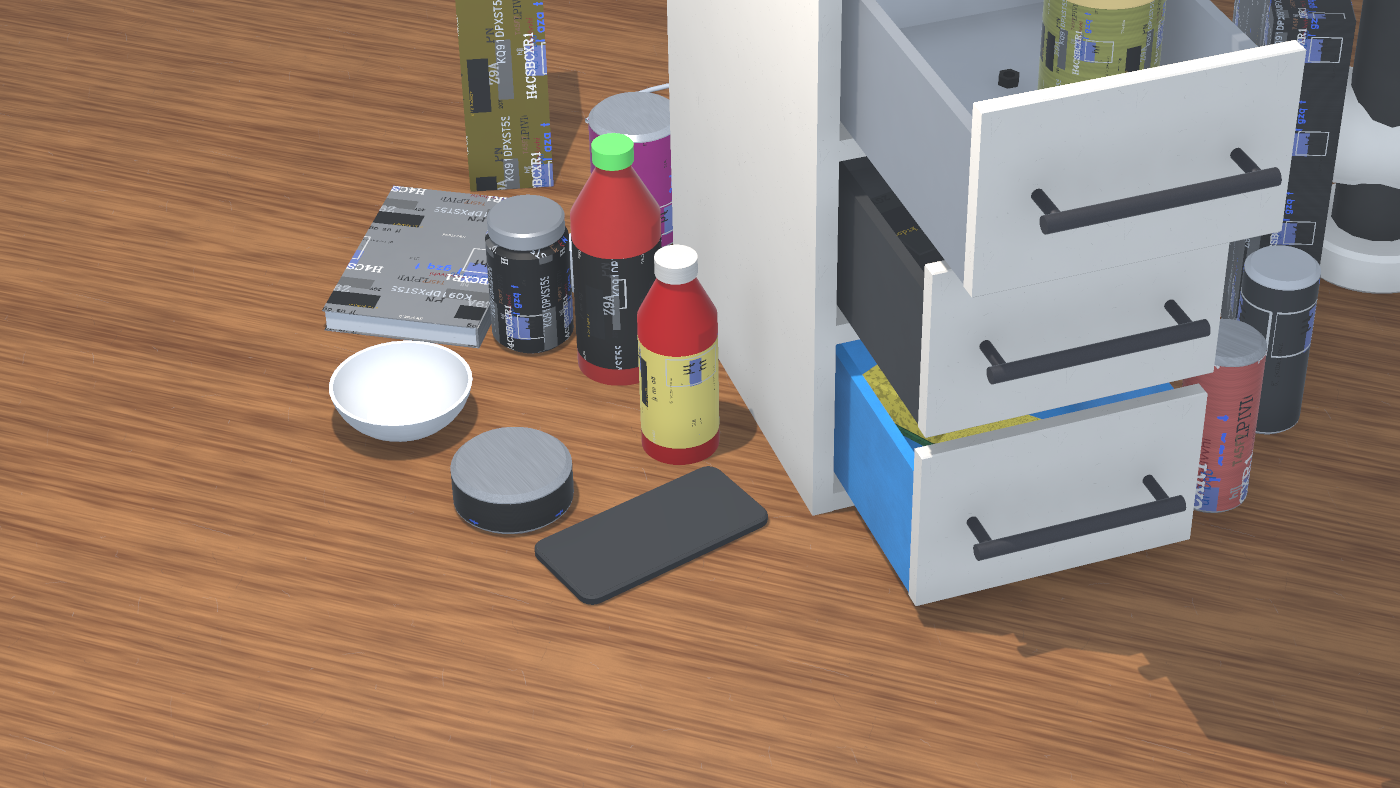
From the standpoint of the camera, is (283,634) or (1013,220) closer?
(1013,220)

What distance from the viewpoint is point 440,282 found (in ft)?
6.78

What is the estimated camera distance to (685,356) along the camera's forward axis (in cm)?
185.2

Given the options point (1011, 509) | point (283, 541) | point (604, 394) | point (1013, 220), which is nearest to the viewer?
point (1013, 220)

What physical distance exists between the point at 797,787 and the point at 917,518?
194 mm

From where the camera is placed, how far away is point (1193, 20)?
162.1 cm

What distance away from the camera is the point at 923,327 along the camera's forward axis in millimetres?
1630

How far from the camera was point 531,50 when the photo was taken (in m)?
2.13

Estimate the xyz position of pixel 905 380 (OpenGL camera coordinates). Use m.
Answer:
(0.130, 0.009, -1.689)

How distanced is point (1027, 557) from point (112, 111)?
3.217ft

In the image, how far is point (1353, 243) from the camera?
206.1 centimetres

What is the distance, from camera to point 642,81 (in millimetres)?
2346

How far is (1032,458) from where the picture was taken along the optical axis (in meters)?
1.72

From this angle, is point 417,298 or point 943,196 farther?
point 417,298

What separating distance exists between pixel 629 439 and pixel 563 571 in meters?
0.16

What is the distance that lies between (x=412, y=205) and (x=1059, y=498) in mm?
660

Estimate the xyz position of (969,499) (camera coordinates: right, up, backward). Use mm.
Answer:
(174, -68, -1718)
